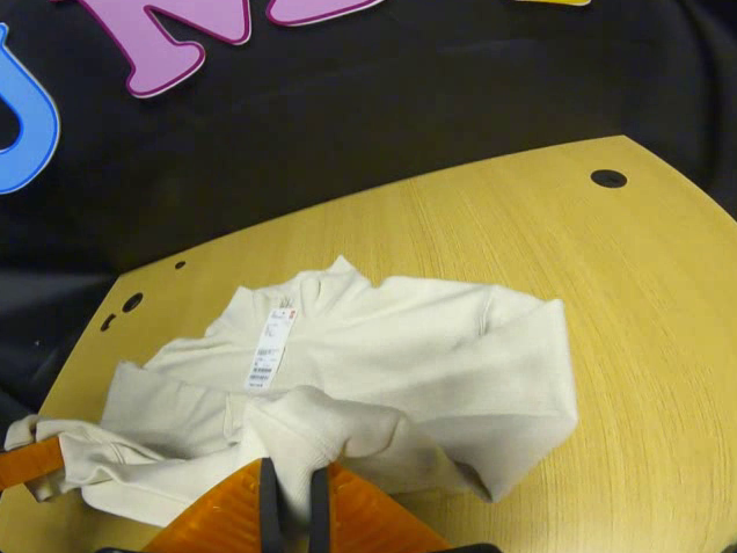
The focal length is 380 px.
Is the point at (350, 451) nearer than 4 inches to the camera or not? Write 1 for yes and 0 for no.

0

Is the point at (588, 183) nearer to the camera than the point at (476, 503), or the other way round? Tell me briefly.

The point at (476, 503).

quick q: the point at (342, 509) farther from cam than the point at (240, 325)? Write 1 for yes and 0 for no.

0

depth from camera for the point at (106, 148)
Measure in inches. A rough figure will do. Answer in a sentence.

I'd estimate 17 inches.

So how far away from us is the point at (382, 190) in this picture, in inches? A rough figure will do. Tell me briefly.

25 inches or so.

